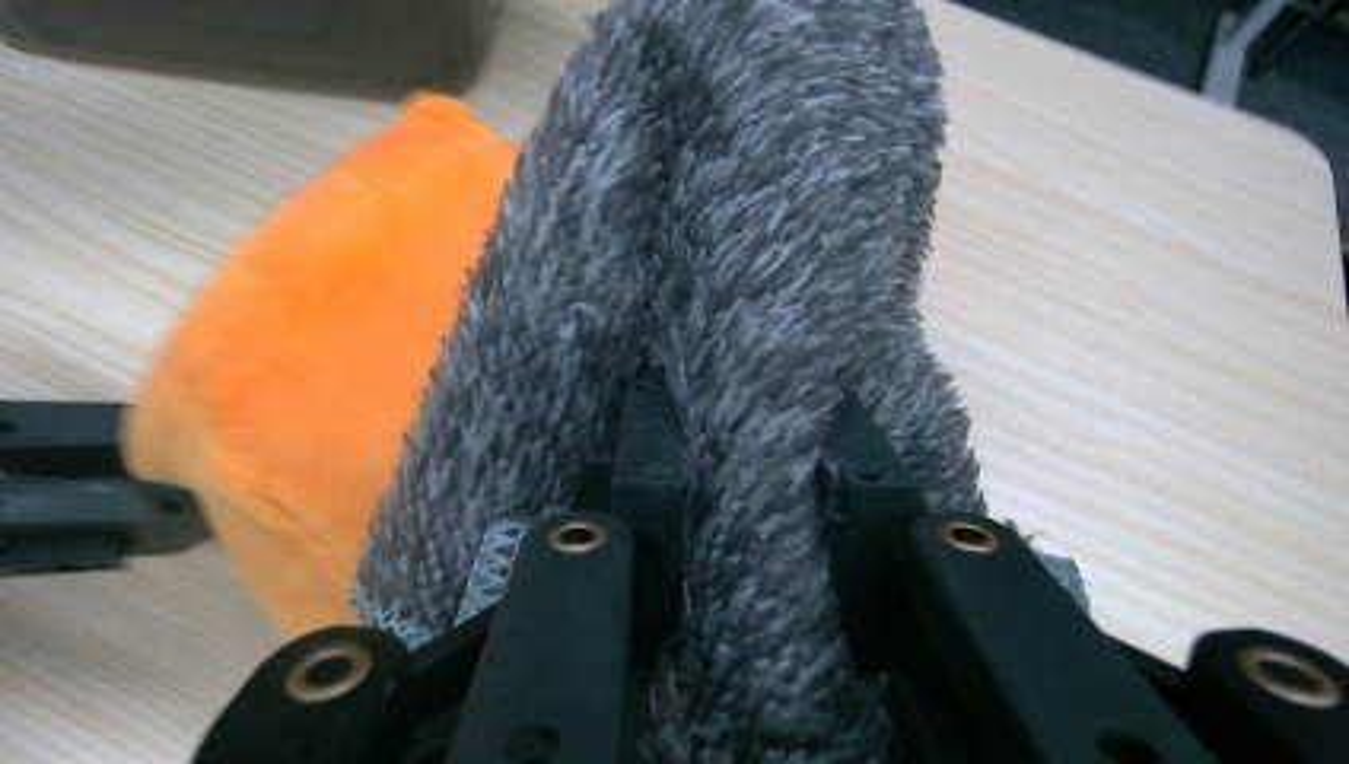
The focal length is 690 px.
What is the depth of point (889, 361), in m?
0.097
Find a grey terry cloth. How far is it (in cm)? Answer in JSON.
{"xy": [749, 205], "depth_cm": 8.7}
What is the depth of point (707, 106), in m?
0.091
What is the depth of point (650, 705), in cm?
7.8
